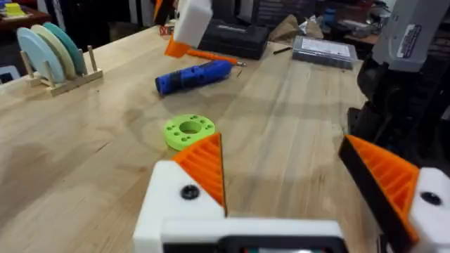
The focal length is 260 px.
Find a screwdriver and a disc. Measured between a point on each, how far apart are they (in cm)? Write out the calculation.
Screwdriver: at (193, 76), depth ≈ 58.0 cm
Disc: at (188, 131), depth ≈ 45.6 cm
Difference across the image ≈ 12.5 cm
Depth difference = 58.0 - 45.6 = 12.4 cm
Total distance = √(difference across the image² + depth difference²) = √(12.5² + 12.4²) = 17.6 cm
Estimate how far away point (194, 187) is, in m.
0.13
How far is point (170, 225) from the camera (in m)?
0.10
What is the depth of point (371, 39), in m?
1.27
